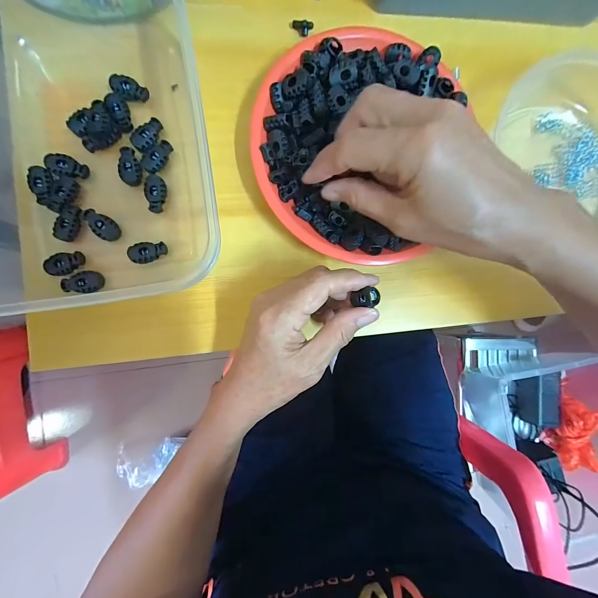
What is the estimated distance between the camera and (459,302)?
0.296 metres

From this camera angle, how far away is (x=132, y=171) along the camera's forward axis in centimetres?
23.5

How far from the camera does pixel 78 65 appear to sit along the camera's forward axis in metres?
0.239

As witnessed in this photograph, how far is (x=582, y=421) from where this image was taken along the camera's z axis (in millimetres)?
556

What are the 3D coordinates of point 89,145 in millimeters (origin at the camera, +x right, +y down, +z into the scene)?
(-165, -121, 231)

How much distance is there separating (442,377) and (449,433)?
3.02 inches

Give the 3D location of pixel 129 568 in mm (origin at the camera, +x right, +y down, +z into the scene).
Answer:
(-128, 204, 221)

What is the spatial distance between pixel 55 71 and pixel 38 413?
30.75 inches

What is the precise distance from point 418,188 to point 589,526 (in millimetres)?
701

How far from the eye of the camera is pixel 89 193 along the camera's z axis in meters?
0.235

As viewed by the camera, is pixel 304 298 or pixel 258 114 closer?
pixel 304 298

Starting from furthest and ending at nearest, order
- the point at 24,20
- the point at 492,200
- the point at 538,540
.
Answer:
1. the point at 538,540
2. the point at 24,20
3. the point at 492,200

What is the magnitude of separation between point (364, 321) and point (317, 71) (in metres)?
0.203

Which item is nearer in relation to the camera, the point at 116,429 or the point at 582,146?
the point at 582,146

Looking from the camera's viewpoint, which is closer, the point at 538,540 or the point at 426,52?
the point at 426,52

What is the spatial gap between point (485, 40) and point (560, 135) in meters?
0.139

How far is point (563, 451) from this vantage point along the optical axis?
60.1 cm

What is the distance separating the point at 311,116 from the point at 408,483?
0.410 meters

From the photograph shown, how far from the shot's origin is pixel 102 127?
222 millimetres

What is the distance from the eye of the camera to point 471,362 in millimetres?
634

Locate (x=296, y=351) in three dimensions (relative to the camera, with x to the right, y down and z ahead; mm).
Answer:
(-2, 36, 200)

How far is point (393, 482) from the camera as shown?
0.355 meters

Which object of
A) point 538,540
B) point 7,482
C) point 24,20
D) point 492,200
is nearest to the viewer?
point 492,200
